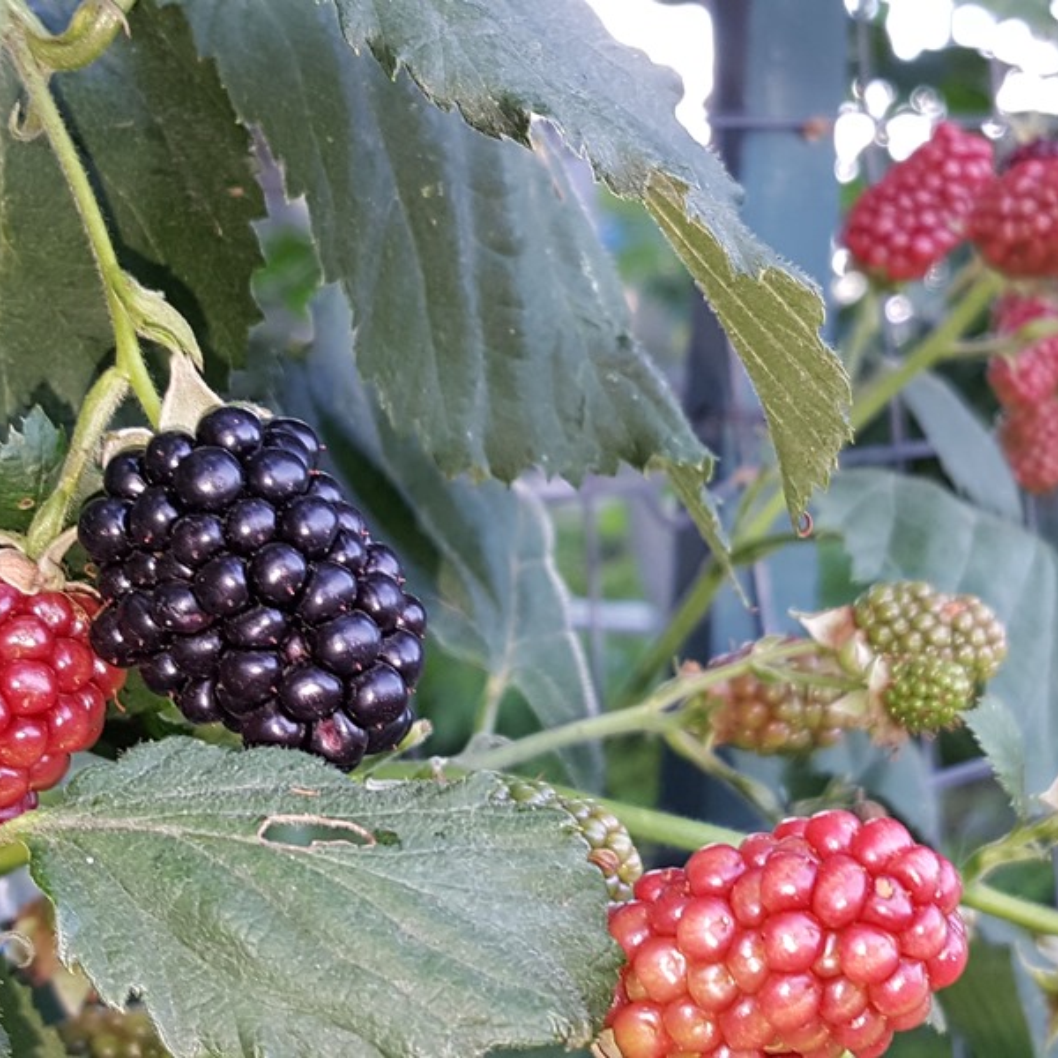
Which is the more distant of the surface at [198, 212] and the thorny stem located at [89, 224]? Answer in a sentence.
Between the surface at [198, 212] and the thorny stem located at [89, 224], the object deeper in the scene is the surface at [198, 212].
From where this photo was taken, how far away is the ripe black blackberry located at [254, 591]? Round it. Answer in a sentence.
Along the camera's viewing axis, the ripe black blackberry located at [254, 591] is 16 centimetres out.
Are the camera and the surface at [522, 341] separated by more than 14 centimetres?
Yes
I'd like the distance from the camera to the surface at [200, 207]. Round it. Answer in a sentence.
The distance from the camera to the surface at [200, 207] is 21 centimetres.
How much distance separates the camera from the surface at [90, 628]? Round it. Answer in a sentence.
The surface at [90, 628] has a depth from the camera of 16 centimetres.
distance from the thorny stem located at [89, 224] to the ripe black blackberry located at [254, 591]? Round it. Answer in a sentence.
The Euclidean distance from the thorny stem located at [89, 224] to the ripe black blackberry located at [254, 591] measures 3 centimetres.
